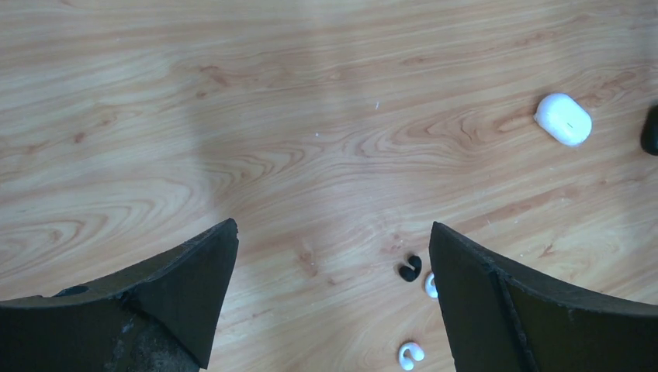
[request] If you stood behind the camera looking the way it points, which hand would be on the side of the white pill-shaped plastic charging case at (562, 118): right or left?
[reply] Right
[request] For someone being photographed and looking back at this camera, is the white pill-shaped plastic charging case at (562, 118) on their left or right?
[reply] Left
